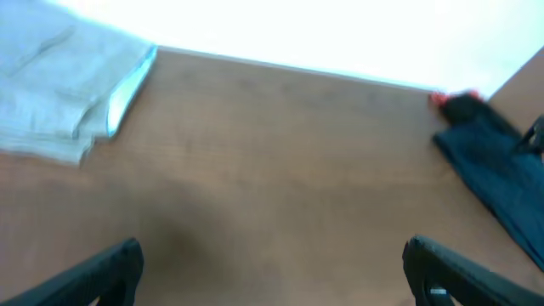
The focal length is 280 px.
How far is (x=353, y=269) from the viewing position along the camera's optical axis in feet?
1.147

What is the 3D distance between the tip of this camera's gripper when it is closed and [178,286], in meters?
0.229

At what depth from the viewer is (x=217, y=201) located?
14.06 inches

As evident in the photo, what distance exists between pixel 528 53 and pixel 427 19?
422mm

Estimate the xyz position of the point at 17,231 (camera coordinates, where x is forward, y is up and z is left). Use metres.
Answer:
(0.268, -0.076, 0.251)

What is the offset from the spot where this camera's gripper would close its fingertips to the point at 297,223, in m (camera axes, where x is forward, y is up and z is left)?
(0.276, -0.061, -0.033)

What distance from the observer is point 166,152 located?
38.4 cm

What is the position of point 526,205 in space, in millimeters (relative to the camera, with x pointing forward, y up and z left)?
(537, -101, -497)

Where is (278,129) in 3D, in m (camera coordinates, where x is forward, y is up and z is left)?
(0.492, 0.043, -0.008)

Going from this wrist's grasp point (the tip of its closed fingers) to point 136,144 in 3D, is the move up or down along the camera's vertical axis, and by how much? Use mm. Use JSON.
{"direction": "up", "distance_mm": 47}

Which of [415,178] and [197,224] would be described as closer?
[197,224]

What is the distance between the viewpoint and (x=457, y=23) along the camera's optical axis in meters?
0.671

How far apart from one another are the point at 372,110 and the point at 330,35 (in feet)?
0.648

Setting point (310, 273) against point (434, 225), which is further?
point (434, 225)

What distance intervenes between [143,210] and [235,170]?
132 mm

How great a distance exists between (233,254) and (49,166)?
23.9 cm

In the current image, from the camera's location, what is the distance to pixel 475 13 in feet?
2.165

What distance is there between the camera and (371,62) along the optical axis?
69.8cm

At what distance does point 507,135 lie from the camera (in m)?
0.688

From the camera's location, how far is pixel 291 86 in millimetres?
605

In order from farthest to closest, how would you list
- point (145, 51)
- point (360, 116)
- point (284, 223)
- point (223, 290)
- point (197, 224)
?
point (360, 116) > point (145, 51) > point (284, 223) > point (197, 224) > point (223, 290)

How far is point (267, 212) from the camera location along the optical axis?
369 millimetres

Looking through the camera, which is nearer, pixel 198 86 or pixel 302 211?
pixel 302 211

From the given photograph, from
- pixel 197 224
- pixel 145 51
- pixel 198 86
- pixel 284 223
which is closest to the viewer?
pixel 197 224

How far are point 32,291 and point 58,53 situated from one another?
43.3 cm

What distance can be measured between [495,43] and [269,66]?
25.12 inches

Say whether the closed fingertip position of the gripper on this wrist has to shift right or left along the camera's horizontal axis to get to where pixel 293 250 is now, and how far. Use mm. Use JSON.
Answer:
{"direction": "right", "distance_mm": 26}
